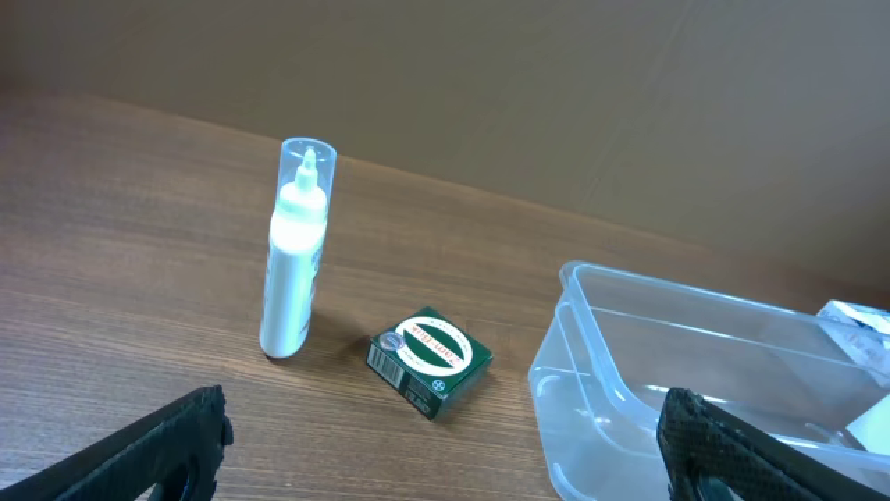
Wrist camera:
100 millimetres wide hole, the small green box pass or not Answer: yes
